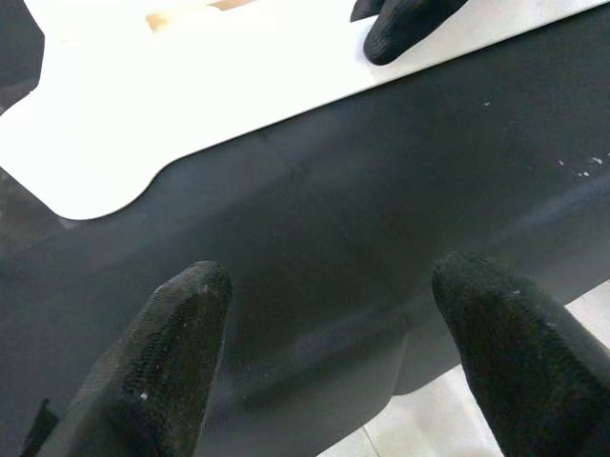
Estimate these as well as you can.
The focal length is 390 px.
Out of the surface at (559, 435) and the surface at (359, 64), which is closer in?
the surface at (559, 435)
Give the depth of the surface at (307, 218) relative to the camera. Give it in cm. Round it.
17 cm
how far the surface at (307, 218) from the surface at (534, 236)
Give it in cm. Round it.
10 cm
